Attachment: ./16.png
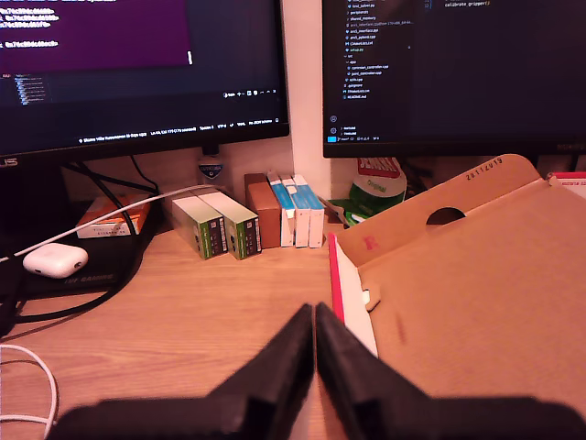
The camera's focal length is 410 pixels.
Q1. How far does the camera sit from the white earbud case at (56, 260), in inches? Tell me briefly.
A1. Maybe 17.2 in.

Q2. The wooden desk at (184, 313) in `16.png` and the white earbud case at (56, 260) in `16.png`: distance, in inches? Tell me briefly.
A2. My estimate is 6.1 in.

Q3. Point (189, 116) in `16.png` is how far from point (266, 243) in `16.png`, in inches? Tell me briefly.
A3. That's roughly 6.9 in.

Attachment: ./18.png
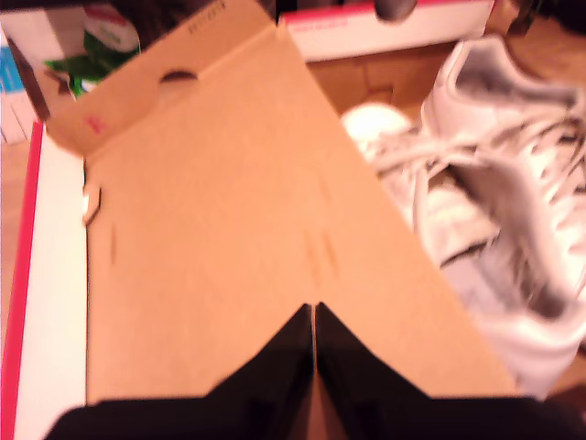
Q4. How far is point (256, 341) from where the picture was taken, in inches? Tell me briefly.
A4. 7.8 in.

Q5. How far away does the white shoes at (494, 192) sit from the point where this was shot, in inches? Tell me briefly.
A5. Looks like 10.2 in.

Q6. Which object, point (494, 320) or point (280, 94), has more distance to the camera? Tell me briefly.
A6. Point (280, 94) is deeper.

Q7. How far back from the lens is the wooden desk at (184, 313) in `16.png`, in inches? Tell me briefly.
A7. I'd estimate 15.8 in.

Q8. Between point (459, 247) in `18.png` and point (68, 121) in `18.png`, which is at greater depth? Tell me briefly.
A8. Point (68, 121) in `18.png` is more distant.

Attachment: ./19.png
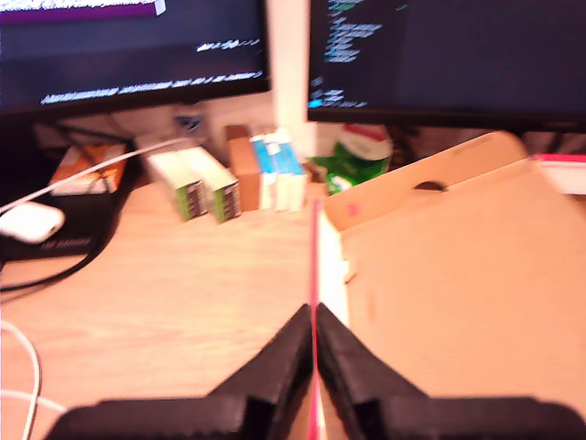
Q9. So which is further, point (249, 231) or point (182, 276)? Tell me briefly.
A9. Point (249, 231) lies farther out.

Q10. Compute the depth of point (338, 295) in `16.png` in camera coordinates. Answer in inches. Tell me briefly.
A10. Around 12.9 in.

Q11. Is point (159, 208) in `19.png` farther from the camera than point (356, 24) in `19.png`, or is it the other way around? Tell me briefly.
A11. Point (159, 208) in `19.png` is the more distant one.

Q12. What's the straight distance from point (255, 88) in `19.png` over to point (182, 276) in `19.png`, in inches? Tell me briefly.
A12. Best guess: 9.7 in.

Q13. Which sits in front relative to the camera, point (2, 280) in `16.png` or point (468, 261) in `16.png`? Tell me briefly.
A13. Should be point (468, 261) in `16.png`.

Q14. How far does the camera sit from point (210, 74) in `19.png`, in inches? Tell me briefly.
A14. About 18.8 in.

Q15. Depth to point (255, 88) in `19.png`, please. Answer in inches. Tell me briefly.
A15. About 20.1 in from the camera.

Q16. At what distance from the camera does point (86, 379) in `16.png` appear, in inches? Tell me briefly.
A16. Around 12.8 in.

